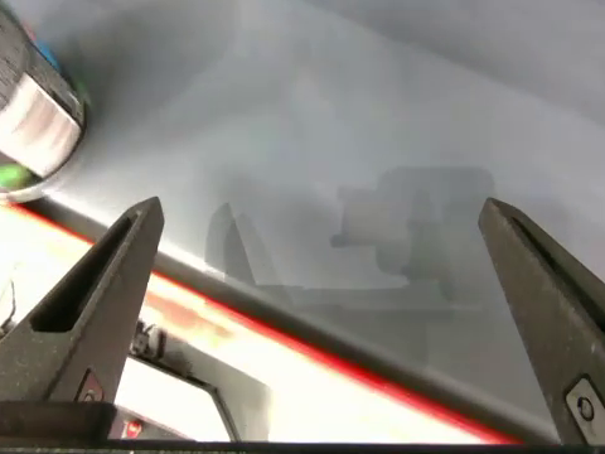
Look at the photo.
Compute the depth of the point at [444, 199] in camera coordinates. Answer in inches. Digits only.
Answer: 7.2
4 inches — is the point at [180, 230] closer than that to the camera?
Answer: No
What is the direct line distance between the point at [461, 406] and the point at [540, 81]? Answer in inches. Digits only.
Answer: 6.0
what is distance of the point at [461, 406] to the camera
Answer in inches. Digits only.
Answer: 6.4
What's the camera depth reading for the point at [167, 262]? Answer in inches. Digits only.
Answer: 6.7
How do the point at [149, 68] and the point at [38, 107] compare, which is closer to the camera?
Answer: point at [38, 107]
